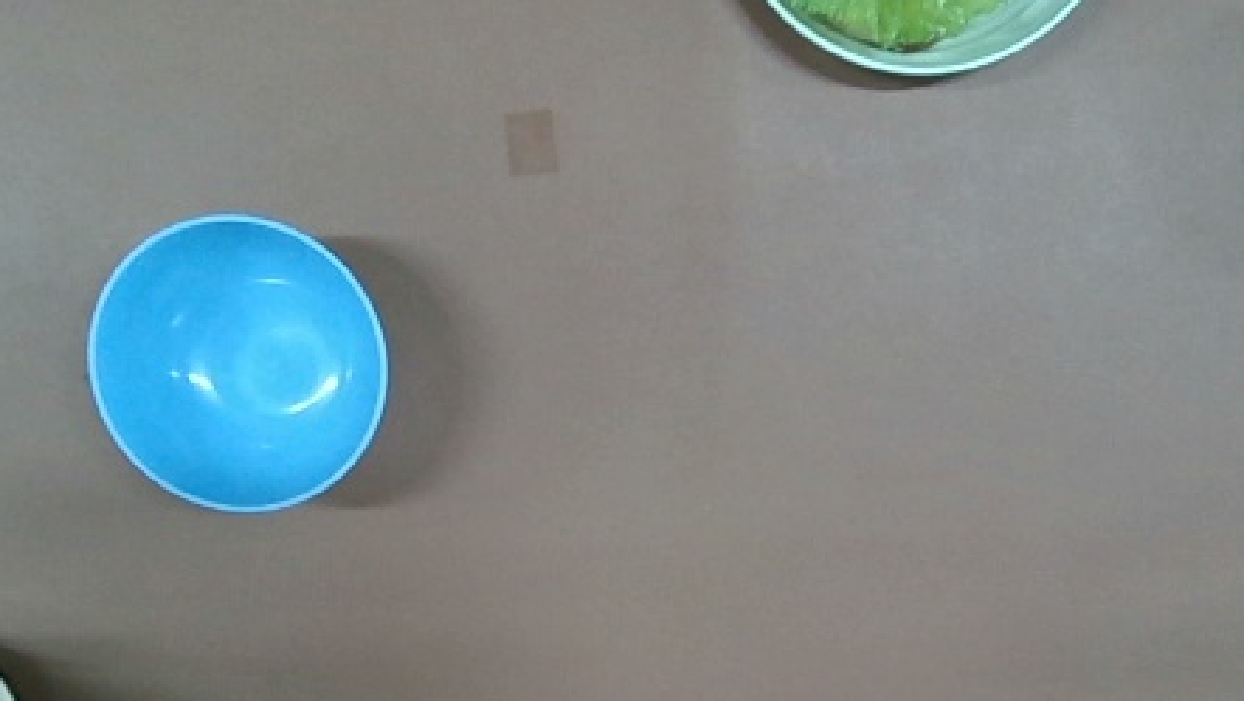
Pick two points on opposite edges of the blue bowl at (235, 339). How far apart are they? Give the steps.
Real size ≈ 13.5 cm
Edge pixels: (239, 215), (239, 510)
Size in the image = 510 - 215 = 295 px
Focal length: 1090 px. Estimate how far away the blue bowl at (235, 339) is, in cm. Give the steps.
Distance from the camera = focal length * real size / size in the image = 1090 * 13.5 / 295 = 49.9 cm
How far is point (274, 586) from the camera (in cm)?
56.7
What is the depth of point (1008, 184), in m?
0.543
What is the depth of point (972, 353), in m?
0.557
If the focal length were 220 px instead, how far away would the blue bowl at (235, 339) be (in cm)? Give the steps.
Distance from the camera = focal length * real size / size in the image = 220 * 13.5 / 295 = 10.1 cm
